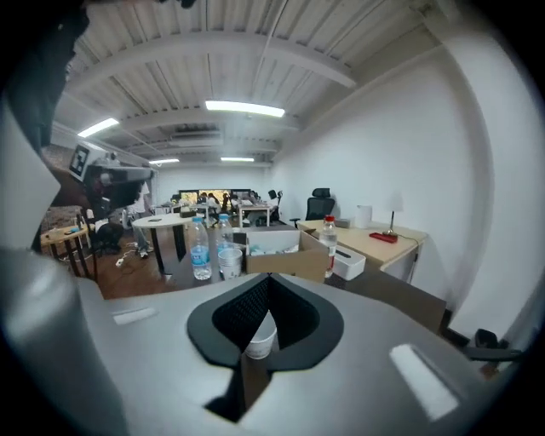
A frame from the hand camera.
Pixel 312,266 vs pixel 228,168: is the first one nearer the camera?
Answer:
Yes.
Find the depth of pixel 289,186.
Answer:
I'd say 3.64 m.
Report the depth value at pixel 262,142.
Answer:
Roughly 3.97 m from the viewpoint.
Camera distance of pixel 167,242?
Answer:
2.30 m, roughly.
Is pixel 236,186 further away from the camera than pixel 263,117?
Answer:
Yes.
Can you estimate how far pixel 262,142 is from pixel 236,186?
Answer:
Straight line: 1.84 m.
